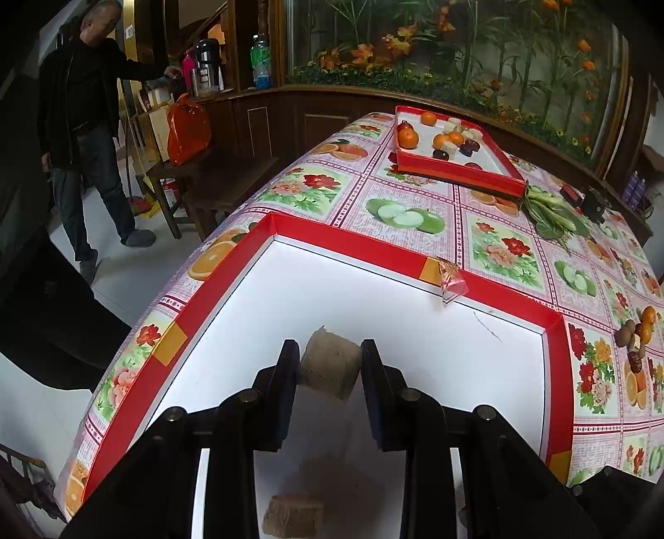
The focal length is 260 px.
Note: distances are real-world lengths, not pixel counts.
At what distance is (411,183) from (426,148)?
136 mm

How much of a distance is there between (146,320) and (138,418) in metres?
0.082

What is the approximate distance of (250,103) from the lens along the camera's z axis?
3.295 feet

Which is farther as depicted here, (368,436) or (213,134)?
(213,134)

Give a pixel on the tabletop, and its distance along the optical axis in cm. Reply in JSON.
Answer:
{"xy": [415, 216], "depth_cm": 25.8}

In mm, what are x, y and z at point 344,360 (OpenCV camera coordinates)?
(6, 33, 103)

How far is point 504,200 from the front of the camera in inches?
11.80

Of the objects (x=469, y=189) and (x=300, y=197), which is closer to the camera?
(x=300, y=197)

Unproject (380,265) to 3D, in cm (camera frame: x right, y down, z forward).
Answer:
(3.9, -1.2, 19.1)

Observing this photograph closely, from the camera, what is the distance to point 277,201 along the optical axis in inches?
9.94

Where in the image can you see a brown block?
[292,516]

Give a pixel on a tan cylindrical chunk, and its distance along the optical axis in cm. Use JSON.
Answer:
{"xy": [329, 367], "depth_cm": 10.2}

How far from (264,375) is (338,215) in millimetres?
188

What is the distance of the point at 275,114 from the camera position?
43.00 inches

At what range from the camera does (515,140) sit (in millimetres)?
811

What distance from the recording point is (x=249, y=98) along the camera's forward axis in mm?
983

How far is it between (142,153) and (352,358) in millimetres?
2008

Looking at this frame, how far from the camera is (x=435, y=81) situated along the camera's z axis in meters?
0.847

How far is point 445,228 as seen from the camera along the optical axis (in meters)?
0.247

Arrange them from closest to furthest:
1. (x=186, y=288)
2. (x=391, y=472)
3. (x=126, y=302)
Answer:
(x=391, y=472), (x=186, y=288), (x=126, y=302)
